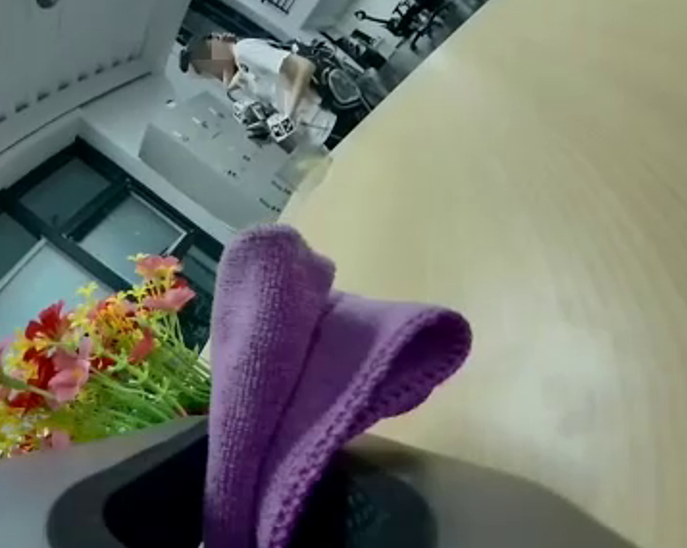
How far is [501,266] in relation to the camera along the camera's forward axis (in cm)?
19.5

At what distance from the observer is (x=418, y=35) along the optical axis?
4.094 metres

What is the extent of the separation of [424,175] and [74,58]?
3.186 metres

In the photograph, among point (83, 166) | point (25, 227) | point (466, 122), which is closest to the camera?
point (466, 122)

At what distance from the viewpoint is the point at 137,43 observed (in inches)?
85.57

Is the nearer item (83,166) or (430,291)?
(430,291)

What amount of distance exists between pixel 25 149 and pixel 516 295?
3.025m

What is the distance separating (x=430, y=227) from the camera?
11.29 inches

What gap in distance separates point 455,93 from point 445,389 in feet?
1.474

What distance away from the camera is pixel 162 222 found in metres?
2.433

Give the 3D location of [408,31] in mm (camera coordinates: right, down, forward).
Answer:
(1285, -3835, 4087)

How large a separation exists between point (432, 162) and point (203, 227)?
2607 mm

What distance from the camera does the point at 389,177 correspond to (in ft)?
1.449

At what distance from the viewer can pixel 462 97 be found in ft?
1.311

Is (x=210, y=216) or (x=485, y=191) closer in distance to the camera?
(x=485, y=191)

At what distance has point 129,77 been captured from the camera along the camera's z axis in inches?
88.13

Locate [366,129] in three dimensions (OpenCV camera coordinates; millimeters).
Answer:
(74, -375, 743)
